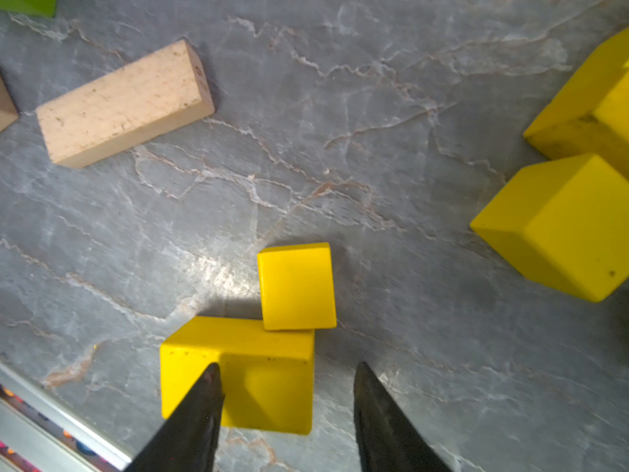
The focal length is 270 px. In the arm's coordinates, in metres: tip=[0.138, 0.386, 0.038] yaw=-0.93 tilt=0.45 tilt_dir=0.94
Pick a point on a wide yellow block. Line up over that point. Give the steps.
Wide yellow block: at (265, 361)
Spot straight below the gripper: (286, 380)
Offset right in the image ~ -0.006 m
Offset up in the image ~ 0.008 m
Image right, in the arm's axes = (cos(yaw), sin(yaw)) = (cos(-0.93), sin(-0.93)) = (0.598, -0.802)
Image up, in the arm's axes = (-sin(yaw), cos(yaw)) = (0.802, 0.598)
Move = offset right * image right + offset up * image up = -0.006 * (0.598, -0.802) + 0.008 * (0.802, 0.598) = (0.003, 0.010) m
Target = tip + move = (0.138, 0.386) + (0.003, 0.010) = (0.141, 0.396) m
Distance to move = sqrt(0.003**2 + 0.010**2) = 0.010 m
Lined up to begin with (within 0.02 m)? 0.010 < 0.02, so yes
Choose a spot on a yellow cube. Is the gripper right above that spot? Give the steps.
Yellow cube: at (297, 292)
Spot straight below the gripper: (286, 380)
Offset right in the image ~ 0.003 m
Offset up in the image ~ 0.028 m
Image right, in the arm's axes = (cos(yaw), sin(yaw)) = (cos(-0.93), sin(-0.93)) = (0.598, -0.802)
Image up, in the arm's axes = (-sin(yaw), cos(yaw)) = (0.802, 0.598)
Move = offset right * image right + offset up * image up = 0.003 * (0.598, -0.802) + 0.028 * (0.802, 0.598) = (0.024, 0.014) m
Target = tip + move = (0.138, 0.386) + (0.024, 0.014) = (0.162, 0.400) m
Distance to move = sqrt(0.024**2 + 0.014**2) = 0.028 m
Lined up (within 0.02 m)? 0.028 >= 0.02, so no
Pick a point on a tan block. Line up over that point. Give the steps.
Tan block: at (150, 97)
Spot straight below the gripper: (286, 380)
Offset right in the image ~ -0.057 m
Offset up in the image ~ 0.100 m
Image right, in the arm's axes = (cos(yaw), sin(yaw)) = (cos(-0.93), sin(-0.93)) = (0.598, -0.802)
Image up, in the arm's axes = (-sin(yaw), cos(yaw)) = (0.802, 0.598)
Move = offset right * image right + offset up * image up = -0.057 * (0.598, -0.802) + 0.100 * (0.802, 0.598) = (0.046, 0.106) m
Target = tip + move = (0.138, 0.386) + (0.046, 0.106) = (0.184, 0.492) m
Distance to move = sqrt(0.046**2 + 0.106**2) = 0.116 m
Lined up to begin with (within 0.02 m)? 0.116 >= 0.02, so no
